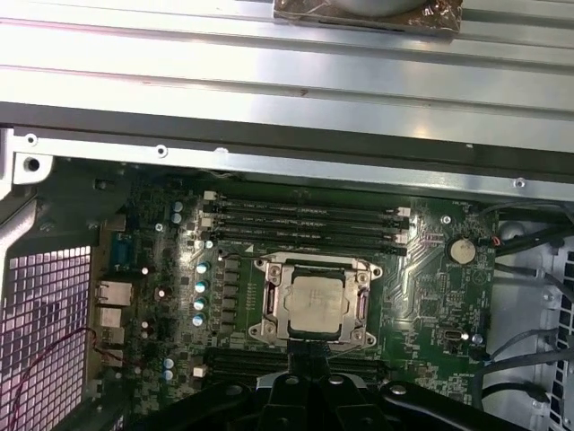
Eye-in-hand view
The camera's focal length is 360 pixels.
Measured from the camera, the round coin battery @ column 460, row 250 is 28.3 cm away.
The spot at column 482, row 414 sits 9.5 cm from the camera.
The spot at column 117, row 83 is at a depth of 30.9 cm.
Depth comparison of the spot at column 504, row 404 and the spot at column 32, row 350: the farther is the spot at column 504, row 404.
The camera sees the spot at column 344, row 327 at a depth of 28.2 cm.
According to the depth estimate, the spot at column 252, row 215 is 28.6 cm from the camera.
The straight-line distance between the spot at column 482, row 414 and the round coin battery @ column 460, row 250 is 20.9 cm.
